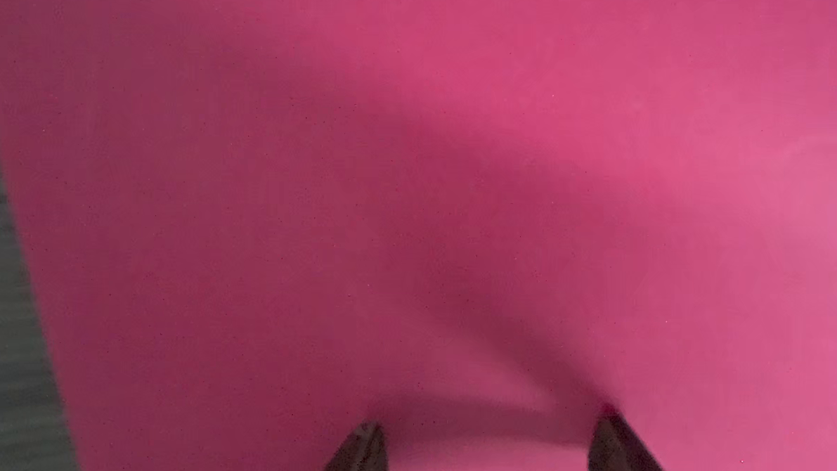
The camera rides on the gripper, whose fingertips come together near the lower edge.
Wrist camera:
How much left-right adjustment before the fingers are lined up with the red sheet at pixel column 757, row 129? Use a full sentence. I need to move sideways to line up with the red sheet at pixel column 757, row 129, and the move is 0.04 m to the right.
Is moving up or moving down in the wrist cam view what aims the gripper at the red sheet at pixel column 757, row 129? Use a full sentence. To be aimed dead at the red sheet at pixel column 757, row 129, I should move in my camera view up.
